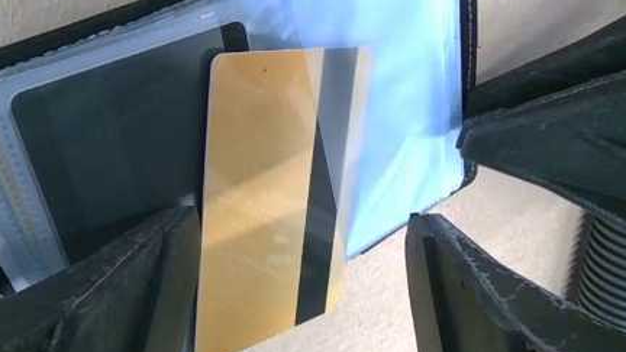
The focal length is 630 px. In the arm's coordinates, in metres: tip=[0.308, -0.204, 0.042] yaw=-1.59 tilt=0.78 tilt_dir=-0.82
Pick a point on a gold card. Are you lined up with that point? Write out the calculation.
Gold card: at (268, 203)
Where the gripper would land if it went straight down: (257, 189)
Offset right in the image ≈ 0.003 m
Offset up in the image ≈ -0.005 m
Image right, in the arm's axes = (cos(yaw), sin(yaw)) = (cos(-1.59), sin(-1.59)) = (-0.019, -1.000)
Image up, in the arm's axes = (-sin(yaw), cos(yaw)) = (1.000, -0.019)
Move = offset right × image right + offset up × image up = 0.003 × (-0.019, -1.000) + (-0.005) × (1.000, -0.019) = (-0.005, -0.003) m
Target = tip + move = (0.308, -0.204) + (-0.005, -0.003) = (0.303, -0.207) m
Distance to move = √((-0.005)² + (-0.003)²) = 0.006 m
Lined up (within 0.02 m)? 0.006 < 0.02, so yes
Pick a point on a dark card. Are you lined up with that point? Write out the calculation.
Dark card: at (116, 145)
Where the gripper would land if it went straight down: (257, 189)
Offset right in the image ≈ -0.035 m
Offset up in the image ≈ 0.021 m
Image right, in the arm's axes = (cos(yaw), sin(yaw)) = (cos(-1.59), sin(-1.59)) = (-0.019, -1.000)
Image up, in the arm's axes = (-sin(yaw), cos(yaw)) = (1.000, -0.019)
Move = offset right × image right + offset up × image up = -0.035 × (-0.019, -1.000) + 0.021 × (1.000, -0.019) = (0.022, 0.035) m
Target = tip + move = (0.308, -0.204) + (0.022, 0.035) = (0.330, -0.169) m
Distance to move = √(0.022² + 0.035²) = 0.041 m
Lined up (within 0.02 m)? 0.041 ≥ 0.02, so no
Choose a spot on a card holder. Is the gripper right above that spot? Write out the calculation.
Card holder: at (406, 57)
Where the gripper would land if it went straight down: (257, 189)
Offset right in the image ≈ 0.053 m
Offset up in the image ≈ 0.028 m
Image right, in the arm's axes = (cos(yaw), sin(yaw)) = (cos(-1.59), sin(-1.59)) = (-0.019, -1.000)
Image up, in the arm's axes = (-sin(yaw), cos(yaw)) = (1.000, -0.019)
Move = offset right × image right + offset up × image up = 0.053 × (-0.019, -1.000) + 0.028 × (1.000, -0.019) = (0.027, -0.054) m
Target = tip + move = (0.308, -0.204) + (0.027, -0.054) = (0.335, -0.258) m
Distance to move = √(0.027² + (-0.054)²) = 0.060 m
Lined up (within 0.02 m)? 0.060 ≥ 0.02, so no
